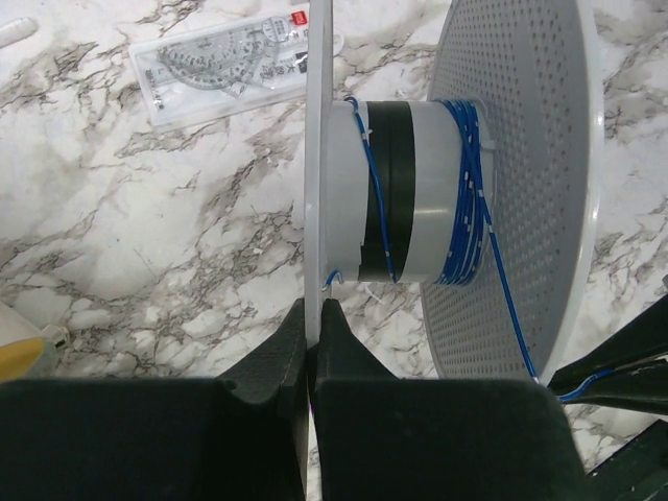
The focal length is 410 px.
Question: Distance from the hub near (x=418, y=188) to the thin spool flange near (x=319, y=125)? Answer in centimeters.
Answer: About 6.0 cm, straight-line.

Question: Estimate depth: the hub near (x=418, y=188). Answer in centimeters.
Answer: It's about 14.8 cm away.

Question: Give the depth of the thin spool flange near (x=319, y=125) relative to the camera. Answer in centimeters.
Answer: The depth is 10.0 cm.

